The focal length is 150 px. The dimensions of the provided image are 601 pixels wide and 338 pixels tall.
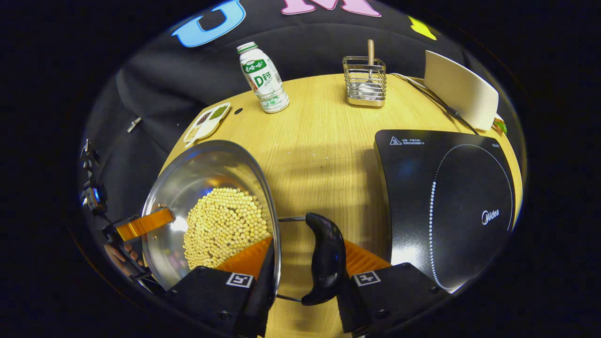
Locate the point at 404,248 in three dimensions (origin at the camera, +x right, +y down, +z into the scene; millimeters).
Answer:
(81, 67, 82)

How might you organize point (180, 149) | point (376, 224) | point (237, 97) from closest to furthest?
point (376, 224) < point (180, 149) < point (237, 97)

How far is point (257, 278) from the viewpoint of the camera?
0.217ft

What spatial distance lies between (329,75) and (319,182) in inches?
16.65

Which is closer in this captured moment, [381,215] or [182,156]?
[381,215]

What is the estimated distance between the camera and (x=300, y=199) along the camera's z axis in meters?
0.182

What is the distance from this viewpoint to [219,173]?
0.195 metres

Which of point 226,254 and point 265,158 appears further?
point 265,158

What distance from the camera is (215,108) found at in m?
0.410

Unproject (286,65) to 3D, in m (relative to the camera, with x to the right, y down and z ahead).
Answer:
(-0.055, -0.469, 0.438)

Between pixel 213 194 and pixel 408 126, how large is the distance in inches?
13.59

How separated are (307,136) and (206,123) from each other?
0.329m

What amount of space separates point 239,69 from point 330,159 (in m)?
0.628

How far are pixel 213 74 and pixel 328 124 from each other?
1.996 feet

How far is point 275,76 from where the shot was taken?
0.785 feet

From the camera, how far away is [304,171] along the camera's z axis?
0.666 ft

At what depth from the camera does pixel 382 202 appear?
15.1cm

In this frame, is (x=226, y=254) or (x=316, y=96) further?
(x=316, y=96)

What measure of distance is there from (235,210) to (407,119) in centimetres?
32.7

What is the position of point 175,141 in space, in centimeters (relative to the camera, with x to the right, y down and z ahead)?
(-69.3, -20.2, 59.9)

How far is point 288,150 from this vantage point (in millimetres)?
232

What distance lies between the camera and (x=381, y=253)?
11.9cm

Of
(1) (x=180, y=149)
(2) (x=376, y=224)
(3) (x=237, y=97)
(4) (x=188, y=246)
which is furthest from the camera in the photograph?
(3) (x=237, y=97)
